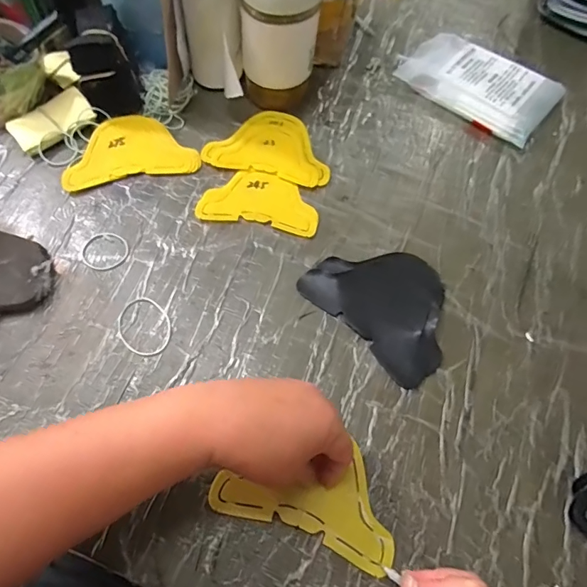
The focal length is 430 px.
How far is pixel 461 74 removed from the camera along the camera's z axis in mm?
523

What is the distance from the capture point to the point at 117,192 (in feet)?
1.489

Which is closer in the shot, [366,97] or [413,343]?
[413,343]

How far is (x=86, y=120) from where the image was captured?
0.475 meters

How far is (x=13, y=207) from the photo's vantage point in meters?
0.433

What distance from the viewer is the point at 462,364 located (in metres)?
0.401

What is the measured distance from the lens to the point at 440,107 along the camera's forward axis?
53.1 cm

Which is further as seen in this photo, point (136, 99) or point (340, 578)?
point (136, 99)

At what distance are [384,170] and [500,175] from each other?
0.127 meters

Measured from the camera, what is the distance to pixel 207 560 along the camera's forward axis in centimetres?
31.6

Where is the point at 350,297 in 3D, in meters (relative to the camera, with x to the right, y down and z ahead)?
(0.054, 0.004, 0.418)

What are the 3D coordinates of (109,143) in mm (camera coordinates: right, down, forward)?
(-213, -173, 470)

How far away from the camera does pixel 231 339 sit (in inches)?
15.52

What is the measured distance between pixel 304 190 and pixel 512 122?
0.251 m

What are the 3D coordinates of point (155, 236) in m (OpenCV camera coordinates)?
(-0.145, -0.060, 0.434)

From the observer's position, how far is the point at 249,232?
0.445 metres

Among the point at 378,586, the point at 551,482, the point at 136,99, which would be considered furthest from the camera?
the point at 136,99

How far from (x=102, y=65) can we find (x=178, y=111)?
9.6cm

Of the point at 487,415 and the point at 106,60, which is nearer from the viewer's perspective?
the point at 487,415

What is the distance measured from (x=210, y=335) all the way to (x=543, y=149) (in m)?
0.433

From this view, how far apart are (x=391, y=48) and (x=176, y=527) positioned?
1.983 feet

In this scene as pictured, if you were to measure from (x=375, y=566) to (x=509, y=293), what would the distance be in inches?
10.82

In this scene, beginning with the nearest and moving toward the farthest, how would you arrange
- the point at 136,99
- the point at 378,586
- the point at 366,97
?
the point at 378,586
the point at 136,99
the point at 366,97
